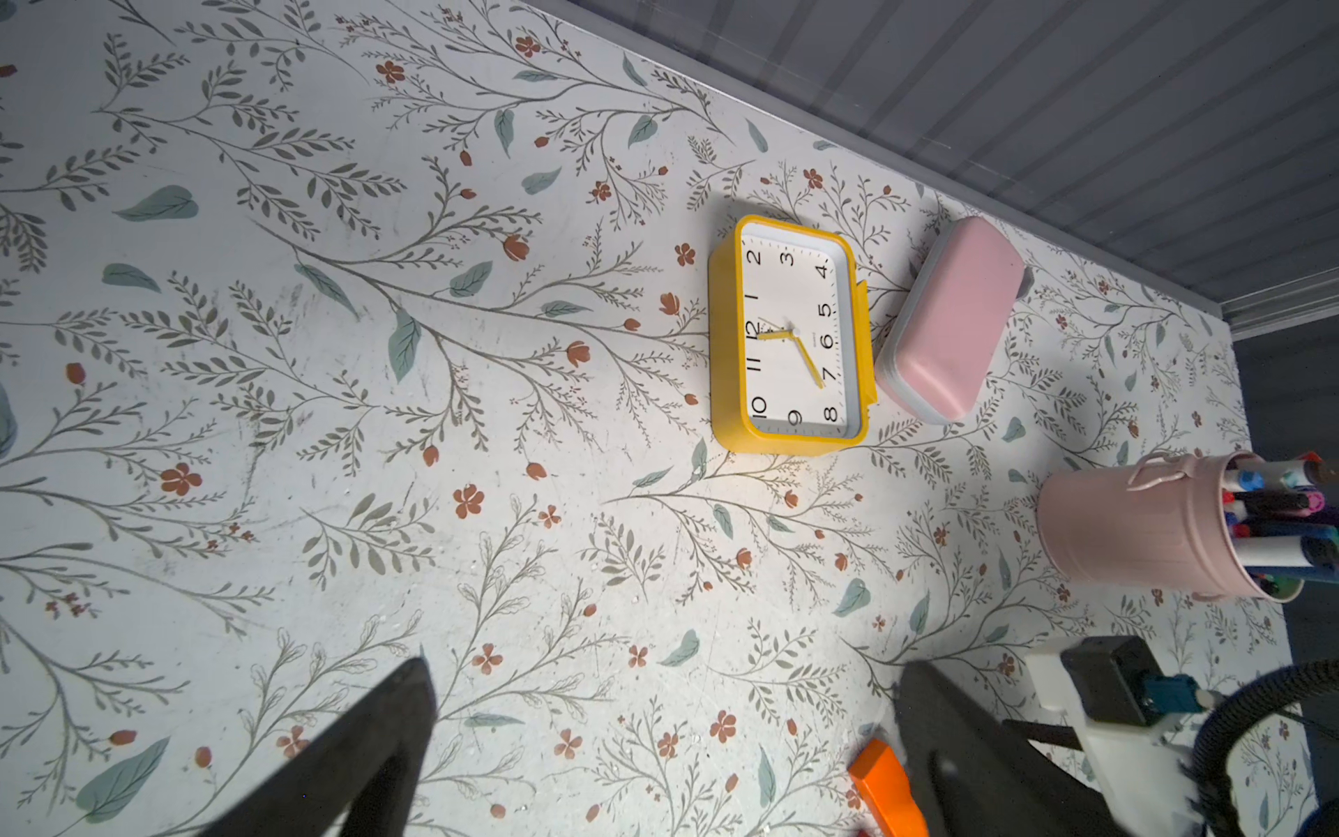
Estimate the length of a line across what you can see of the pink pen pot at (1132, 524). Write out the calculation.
True size ~ 9.0 cm
Edge pixels: (1165, 589), (1178, 456)
Size in pixels = sqrt((1178 - 1165)**2 + (589 - 456)**2) = 134 px
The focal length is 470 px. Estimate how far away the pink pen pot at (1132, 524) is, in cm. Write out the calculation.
Depth = focal length * true size / size in pixels = 470 * 9.0 / 134 = 31.6 cm
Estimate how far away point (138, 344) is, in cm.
22.7
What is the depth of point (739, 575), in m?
0.305
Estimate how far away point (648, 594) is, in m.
0.283
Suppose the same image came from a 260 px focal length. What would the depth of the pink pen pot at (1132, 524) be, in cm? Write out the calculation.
Depth = focal length * true size / size in pixels = 260 * 9.0 / 134 = 17.5 cm
